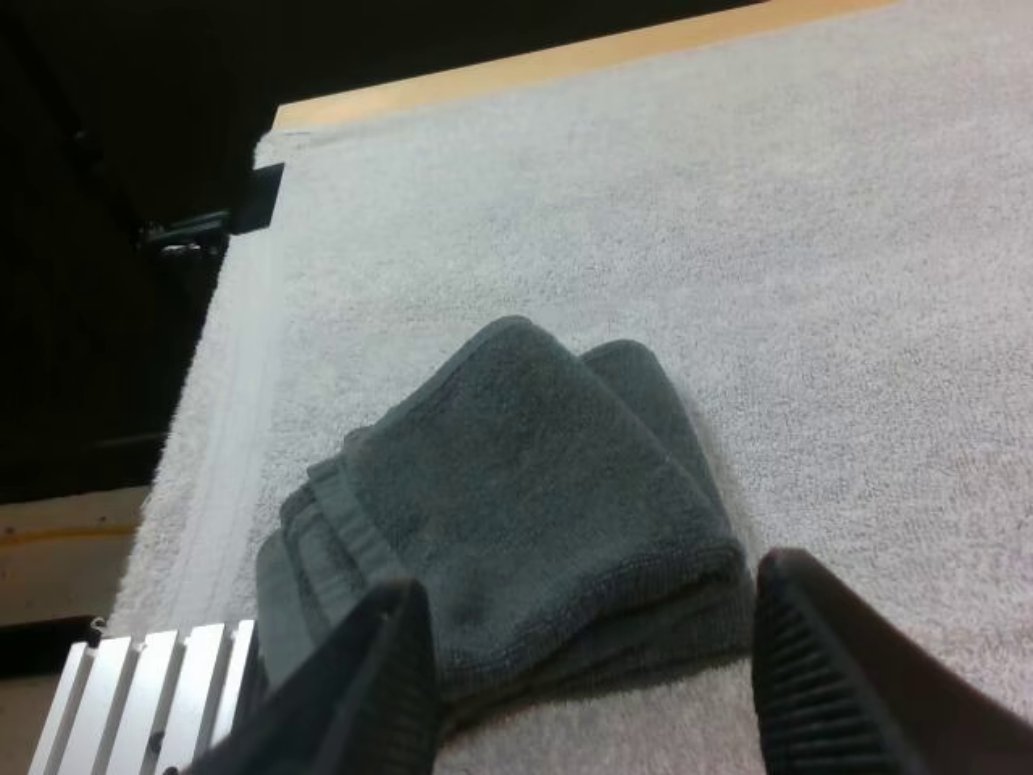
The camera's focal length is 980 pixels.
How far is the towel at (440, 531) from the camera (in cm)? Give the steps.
True size ≈ 16.8 cm
Edge pixels: (256, 573), (707, 471)
Size in the image = √((707 − 256)² + (573 − 471)²) = 462 px
Distance = focal length × true size / size in the image = 980 × 16.8 / 462 = 35.6 cm
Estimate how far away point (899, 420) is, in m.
0.375
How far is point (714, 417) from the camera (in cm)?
40.1
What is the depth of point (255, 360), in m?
0.506
